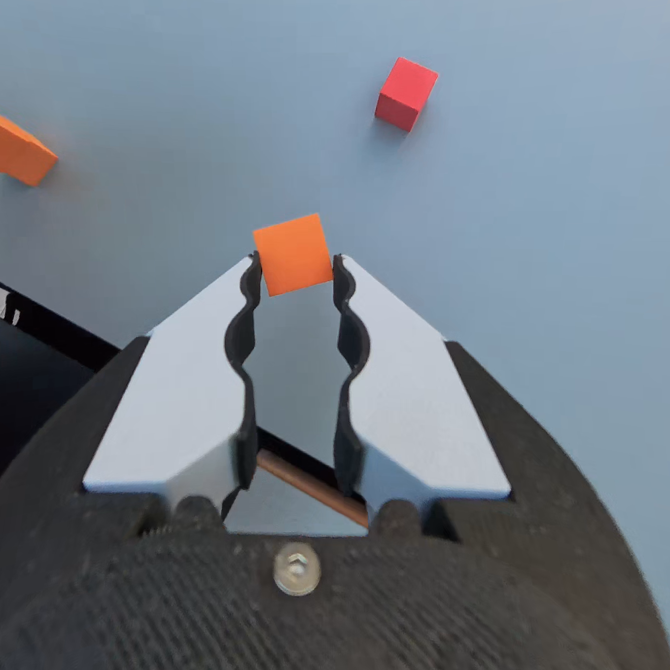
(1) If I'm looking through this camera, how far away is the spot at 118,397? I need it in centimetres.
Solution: Looks like 7.6 centimetres.
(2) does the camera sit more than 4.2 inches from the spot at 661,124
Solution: yes
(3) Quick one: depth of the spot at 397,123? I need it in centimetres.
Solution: That's 24.0 centimetres.
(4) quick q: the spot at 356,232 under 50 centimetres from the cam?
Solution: yes
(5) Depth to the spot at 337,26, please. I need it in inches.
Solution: The depth is 9.5 inches.
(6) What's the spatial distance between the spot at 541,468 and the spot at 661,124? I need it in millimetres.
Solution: That's roughly 281 millimetres.
